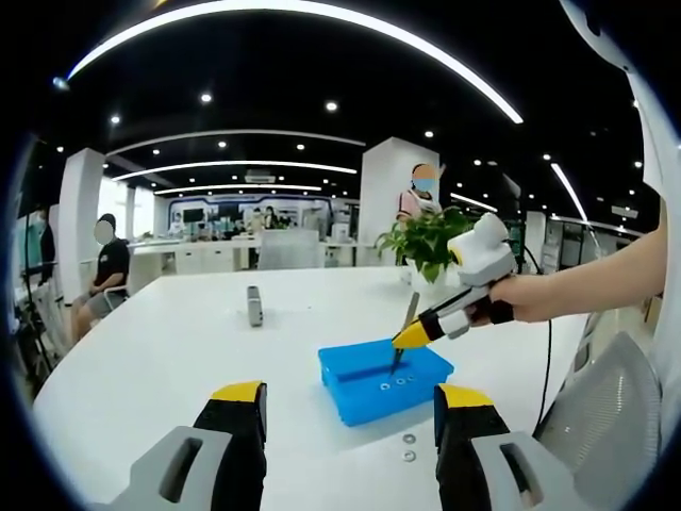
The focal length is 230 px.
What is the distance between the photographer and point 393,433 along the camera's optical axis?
0.221m

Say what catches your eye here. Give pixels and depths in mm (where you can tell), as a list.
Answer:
- tweezers (412,309): 275 mm
- white table (160,363)
- blue container (367,401): 226 mm

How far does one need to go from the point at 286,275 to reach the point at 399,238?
53.8cm

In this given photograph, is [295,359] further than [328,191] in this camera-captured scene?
No

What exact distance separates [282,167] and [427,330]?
530.0cm

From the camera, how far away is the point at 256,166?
441.5cm

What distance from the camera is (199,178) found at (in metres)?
4.259

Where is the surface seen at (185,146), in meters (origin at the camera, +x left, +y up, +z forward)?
(3.125, 2.420, 2.779)

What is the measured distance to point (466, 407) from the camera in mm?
76

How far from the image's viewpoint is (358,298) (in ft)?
2.422

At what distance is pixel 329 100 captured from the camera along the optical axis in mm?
2260

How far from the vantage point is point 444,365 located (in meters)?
0.291

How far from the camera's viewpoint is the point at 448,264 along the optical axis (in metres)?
0.728

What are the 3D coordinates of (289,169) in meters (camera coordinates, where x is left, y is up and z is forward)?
(1.461, 2.447, 4.615)

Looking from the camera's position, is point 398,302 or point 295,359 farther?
point 398,302

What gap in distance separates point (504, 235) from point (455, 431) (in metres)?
0.230

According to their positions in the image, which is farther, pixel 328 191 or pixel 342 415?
pixel 328 191

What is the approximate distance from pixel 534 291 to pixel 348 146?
4563 millimetres
